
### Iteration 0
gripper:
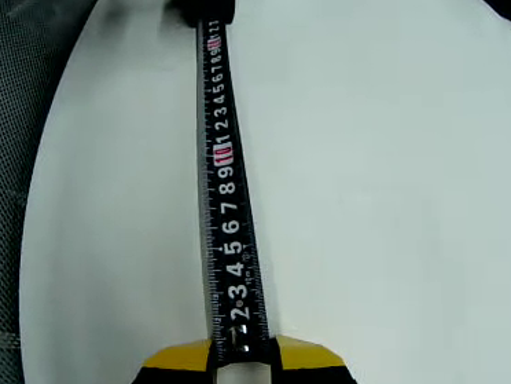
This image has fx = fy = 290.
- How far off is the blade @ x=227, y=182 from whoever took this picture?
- Around 148 mm.
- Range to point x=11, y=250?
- Around 151 mm.

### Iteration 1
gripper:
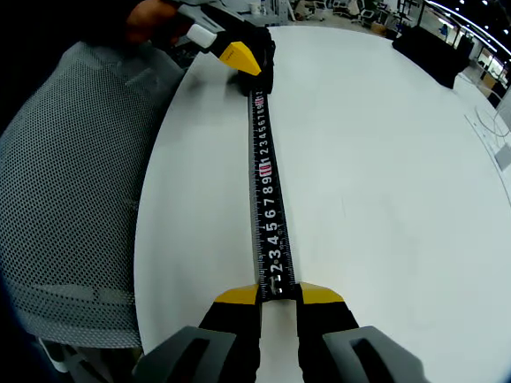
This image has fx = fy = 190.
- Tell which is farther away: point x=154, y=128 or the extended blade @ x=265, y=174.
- My answer is point x=154, y=128.
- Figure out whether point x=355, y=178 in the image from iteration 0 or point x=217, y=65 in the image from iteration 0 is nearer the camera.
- Point x=355, y=178 in the image from iteration 0 is in front.
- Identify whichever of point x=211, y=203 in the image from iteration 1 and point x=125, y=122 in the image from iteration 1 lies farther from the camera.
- Point x=125, y=122 in the image from iteration 1 lies farther out.

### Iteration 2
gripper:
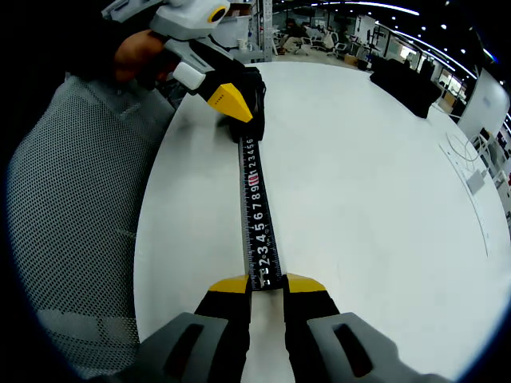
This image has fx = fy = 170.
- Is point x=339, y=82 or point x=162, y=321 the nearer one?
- Point x=162, y=321 is in front.
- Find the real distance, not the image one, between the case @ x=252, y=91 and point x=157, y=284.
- I get 217 mm.
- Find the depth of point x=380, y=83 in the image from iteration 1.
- 220 mm from the camera.
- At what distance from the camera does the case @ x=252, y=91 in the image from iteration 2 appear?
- That's 160 mm.
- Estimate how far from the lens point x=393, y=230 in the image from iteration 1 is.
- Roughly 124 mm.
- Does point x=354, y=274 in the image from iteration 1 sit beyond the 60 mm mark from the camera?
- Yes
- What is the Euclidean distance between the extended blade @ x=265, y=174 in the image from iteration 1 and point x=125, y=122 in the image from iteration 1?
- Somewhere around 210 mm.
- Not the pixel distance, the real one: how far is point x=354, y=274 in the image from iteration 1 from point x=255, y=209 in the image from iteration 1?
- Roughly 92 mm.
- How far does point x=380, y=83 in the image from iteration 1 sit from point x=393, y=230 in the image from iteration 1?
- ~249 mm
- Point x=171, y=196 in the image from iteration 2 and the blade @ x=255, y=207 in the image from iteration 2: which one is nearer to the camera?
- The blade @ x=255, y=207 in the image from iteration 2 is closest.
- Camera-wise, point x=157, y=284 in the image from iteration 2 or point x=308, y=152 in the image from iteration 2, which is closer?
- Looks like point x=157, y=284 in the image from iteration 2.
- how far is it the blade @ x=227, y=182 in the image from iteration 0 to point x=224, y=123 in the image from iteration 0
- roughly 38 mm
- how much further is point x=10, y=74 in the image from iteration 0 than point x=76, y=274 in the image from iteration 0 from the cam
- My estimate is 38 mm.
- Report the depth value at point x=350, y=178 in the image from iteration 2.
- Depth: 171 mm.
